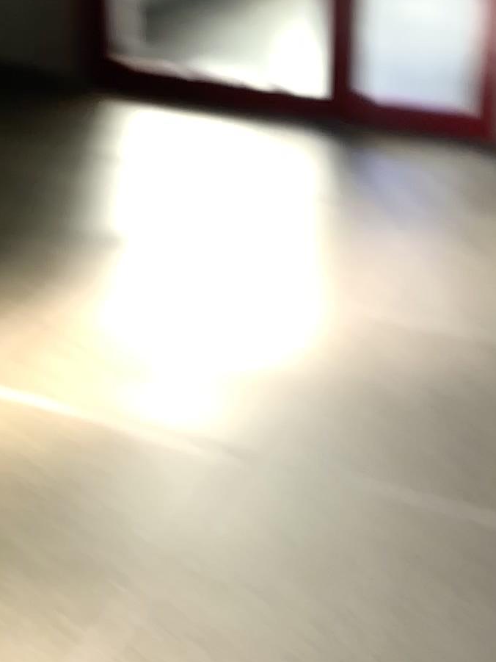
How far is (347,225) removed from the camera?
11.2 ft

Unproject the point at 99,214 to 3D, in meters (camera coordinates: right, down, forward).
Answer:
(-0.44, -0.34, 3.48)

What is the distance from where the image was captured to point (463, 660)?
188 cm

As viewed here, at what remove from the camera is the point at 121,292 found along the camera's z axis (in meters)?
3.03

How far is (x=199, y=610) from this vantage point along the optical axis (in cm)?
199

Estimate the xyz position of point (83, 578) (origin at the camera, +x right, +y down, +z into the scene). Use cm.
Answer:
(-28, 42, 206)

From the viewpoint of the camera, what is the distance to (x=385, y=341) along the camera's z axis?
2.80m

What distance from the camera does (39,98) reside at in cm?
444

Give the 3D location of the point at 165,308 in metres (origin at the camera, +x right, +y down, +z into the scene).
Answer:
(-0.20, -0.06, 2.95)

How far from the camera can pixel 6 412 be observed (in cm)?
252

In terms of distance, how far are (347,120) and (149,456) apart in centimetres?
214

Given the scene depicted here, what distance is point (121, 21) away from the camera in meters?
4.66

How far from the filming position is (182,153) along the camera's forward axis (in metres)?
3.95
